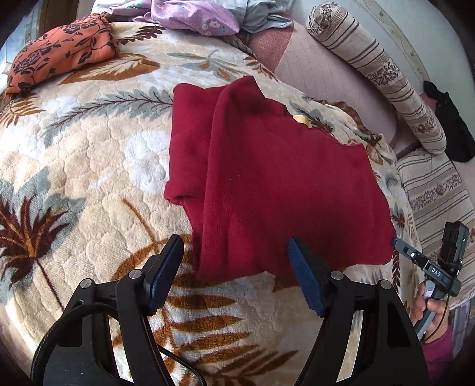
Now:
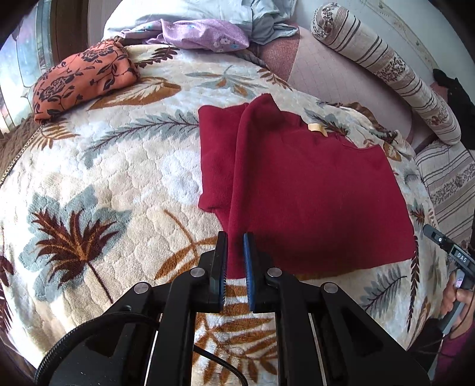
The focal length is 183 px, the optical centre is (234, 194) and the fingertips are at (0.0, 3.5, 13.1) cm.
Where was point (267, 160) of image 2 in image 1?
[248, 147]
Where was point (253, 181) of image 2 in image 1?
[230, 170]
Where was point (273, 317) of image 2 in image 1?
[252, 331]
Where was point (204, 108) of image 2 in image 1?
[180, 85]
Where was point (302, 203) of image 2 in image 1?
[282, 196]
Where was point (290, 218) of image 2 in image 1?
[267, 212]
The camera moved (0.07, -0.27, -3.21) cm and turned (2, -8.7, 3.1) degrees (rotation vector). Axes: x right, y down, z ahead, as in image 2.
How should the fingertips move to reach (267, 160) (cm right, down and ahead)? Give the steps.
Match in image 1: (248, 147)
Lens distortion: small
Without the rotation = (248, 147) rotated by (-2, 8.7, -3.1) degrees = (274, 151)
Shift in y = 151 − 160 = -9 px, too small to triangulate
Depth ≈ 20.6 cm
Right of the camera = (x − centre x) × depth / focal length = (267 − 234) × 20.6 / 183 = 3.7 cm
Down from the camera = (y − centre y) × depth / focal length = (160 − 194) × 20.6 / 183 = -3.8 cm
From the fingertips = (right, down, depth) − fingertips = (3.7, -3.8, 20.6) − (0.0, 3.5, 13.1) = (3.7, -7.3, 7.5) cm
Between the fingers? no
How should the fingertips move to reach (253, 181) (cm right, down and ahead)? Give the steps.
Match in image 1: (230, 170)
Lens distortion: small
Without the rotation = (230, 170) rotated by (-2, 8.7, -3.1) degrees = (257, 176)
Shift in y = 176 − 181 = -5 px, too small to triangulate
Depth ≈ 18.0 cm
Right of the camera = (x − centre x) × depth / focal length = (253 − 234) × 18.0 / 183 = 1.9 cm
Down from the camera = (y − centre y) × depth / focal length = (181 − 194) × 18.0 / 183 = -1.3 cm
From the fingertips = (right, down, depth) − fingertips = (1.9, -1.3, 18.0) − (0.0, 3.5, 13.1) = (1.9, -4.8, 4.9) cm
Between the fingers? no
